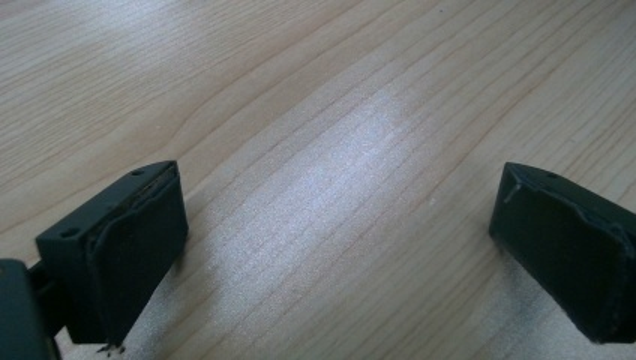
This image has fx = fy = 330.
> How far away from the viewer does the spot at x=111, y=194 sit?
2.6 in
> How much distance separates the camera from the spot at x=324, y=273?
3.7 in
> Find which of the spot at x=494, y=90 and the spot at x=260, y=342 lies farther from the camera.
The spot at x=494, y=90
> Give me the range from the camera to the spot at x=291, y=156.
4.3 in
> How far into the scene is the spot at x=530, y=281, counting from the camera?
3.7 in
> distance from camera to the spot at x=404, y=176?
4.2 in
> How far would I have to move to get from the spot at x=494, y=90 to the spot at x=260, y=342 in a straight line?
4.6 in
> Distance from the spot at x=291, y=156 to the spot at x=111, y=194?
2.2 in
